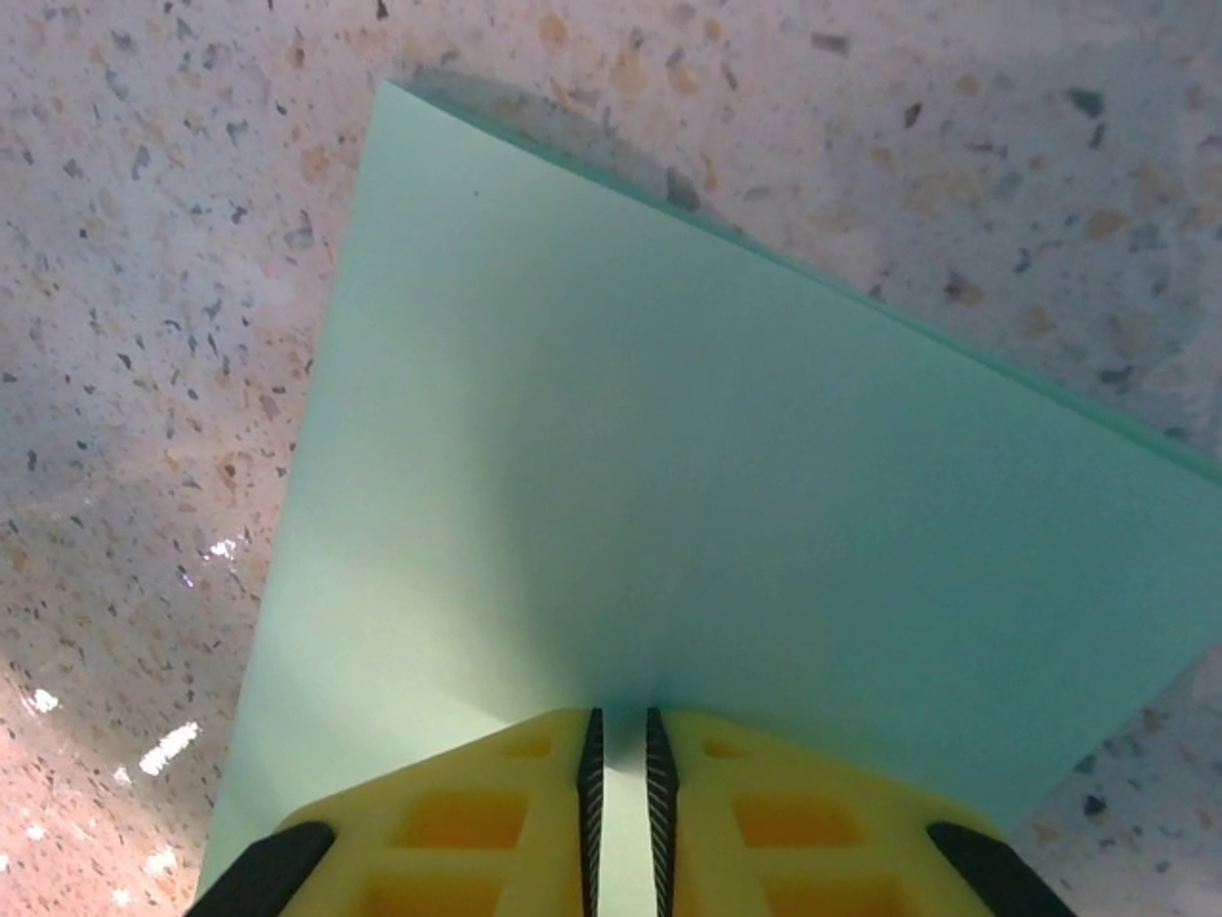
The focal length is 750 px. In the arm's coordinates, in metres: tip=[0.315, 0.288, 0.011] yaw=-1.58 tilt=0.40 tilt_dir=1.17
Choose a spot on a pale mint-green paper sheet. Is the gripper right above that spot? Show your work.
Pale mint-green paper sheet: at (625, 463)
Going straight down, the gripper lands at: (631, 733)
Error right in the image ≈ 0.000 m
Error up in the image ≈ 0.036 m
Image right, in the arm's axes = (cos(yaw), sin(yaw)) = (cos(-1.58), sin(-1.58)) = (-0.009, -1.000)
Image up, in the arm's axes = (-sin(yaw), cos(yaw)) = (1.000, -0.009)
Move = error right × image right + error up × image up = 0.000 × (-0.009, -1.000) + 0.036 × (1.000, -0.009) = (0.036, 0.000) m
Target = tip + move = (0.315, 0.288) + (0.036, 0.000) = (0.351, 0.288) m
Length of the move = √(0.036² + 0.000²) = 0.036 m
Lined up (within 0.02 m)? 0.036 ≥ 0.02, so no
